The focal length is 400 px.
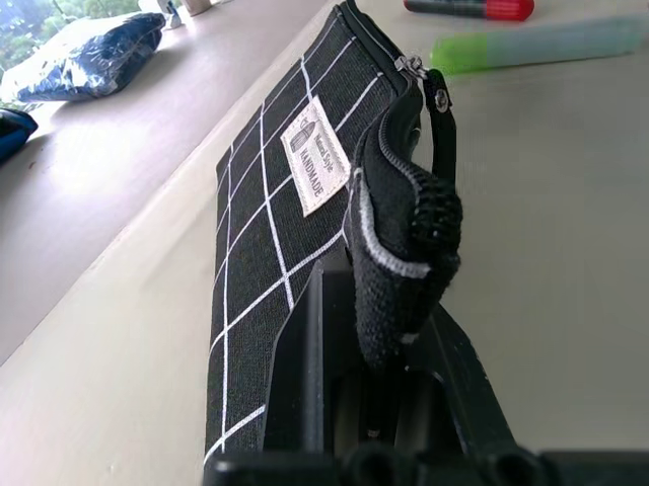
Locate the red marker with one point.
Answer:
(472, 9)

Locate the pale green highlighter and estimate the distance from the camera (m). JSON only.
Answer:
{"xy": [537, 46], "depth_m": 0.226}

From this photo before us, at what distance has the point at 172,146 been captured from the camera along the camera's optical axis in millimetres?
310

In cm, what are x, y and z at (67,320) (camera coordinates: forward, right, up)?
(20.7, -13.5, -4.0)

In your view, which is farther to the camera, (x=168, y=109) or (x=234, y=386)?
(x=168, y=109)

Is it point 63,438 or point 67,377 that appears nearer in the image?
point 63,438

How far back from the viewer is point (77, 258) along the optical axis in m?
0.244

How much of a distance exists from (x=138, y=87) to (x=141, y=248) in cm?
30.3

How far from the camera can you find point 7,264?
0.265 meters

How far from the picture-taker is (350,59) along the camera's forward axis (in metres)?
0.162

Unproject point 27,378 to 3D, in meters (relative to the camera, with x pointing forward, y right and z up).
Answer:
(0.187, -0.141, -0.063)

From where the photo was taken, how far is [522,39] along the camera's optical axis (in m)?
0.227

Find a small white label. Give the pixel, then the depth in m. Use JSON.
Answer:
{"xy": [316, 154], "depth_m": 0.158}

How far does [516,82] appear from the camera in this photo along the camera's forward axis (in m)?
0.225

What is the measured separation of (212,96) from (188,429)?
0.976 ft

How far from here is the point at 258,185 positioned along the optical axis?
19.1 centimetres

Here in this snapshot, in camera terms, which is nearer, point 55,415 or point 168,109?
point 55,415

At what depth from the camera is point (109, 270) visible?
22.5cm

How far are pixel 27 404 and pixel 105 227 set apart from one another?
0.118m

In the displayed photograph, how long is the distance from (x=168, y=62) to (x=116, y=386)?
1.432ft
